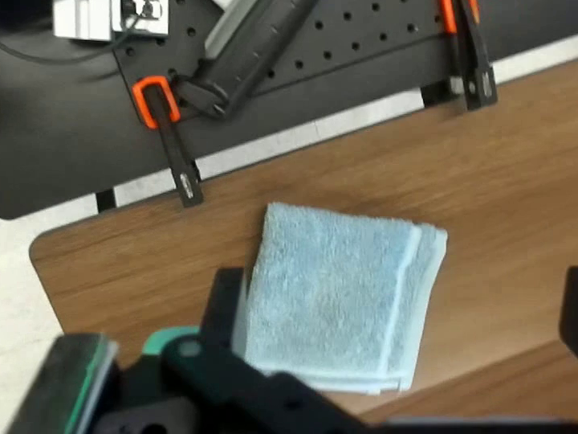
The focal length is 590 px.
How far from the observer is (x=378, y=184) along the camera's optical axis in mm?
537

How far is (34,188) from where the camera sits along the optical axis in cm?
49.5

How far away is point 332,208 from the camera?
1.760ft

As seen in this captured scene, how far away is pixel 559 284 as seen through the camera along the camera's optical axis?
1.932 ft

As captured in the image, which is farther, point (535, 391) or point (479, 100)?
point (535, 391)

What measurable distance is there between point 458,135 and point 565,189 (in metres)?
0.126

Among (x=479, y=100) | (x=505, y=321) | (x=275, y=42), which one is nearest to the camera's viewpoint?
(x=275, y=42)

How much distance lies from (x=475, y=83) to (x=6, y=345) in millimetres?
1181

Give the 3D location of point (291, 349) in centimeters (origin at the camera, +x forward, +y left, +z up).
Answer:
(55.0, -0.3, -12.4)

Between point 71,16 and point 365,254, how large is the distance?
308mm

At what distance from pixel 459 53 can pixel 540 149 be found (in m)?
0.130

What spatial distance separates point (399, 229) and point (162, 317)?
229 millimetres

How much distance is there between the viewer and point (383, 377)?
570 mm

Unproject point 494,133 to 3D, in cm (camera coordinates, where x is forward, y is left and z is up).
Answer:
(54.2, -19.1, 7.8)

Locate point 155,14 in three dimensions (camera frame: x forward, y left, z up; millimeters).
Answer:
(462, 103, 156)

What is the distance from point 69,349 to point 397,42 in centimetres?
45.2

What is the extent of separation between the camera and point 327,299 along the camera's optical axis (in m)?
0.543

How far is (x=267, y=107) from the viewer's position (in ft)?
1.658

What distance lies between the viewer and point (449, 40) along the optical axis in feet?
1.687

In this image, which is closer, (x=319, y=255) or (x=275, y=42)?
(x=275, y=42)

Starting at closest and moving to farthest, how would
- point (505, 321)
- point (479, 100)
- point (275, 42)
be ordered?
point (275, 42), point (479, 100), point (505, 321)

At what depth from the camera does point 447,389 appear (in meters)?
0.599

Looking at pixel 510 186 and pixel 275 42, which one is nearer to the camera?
pixel 275 42
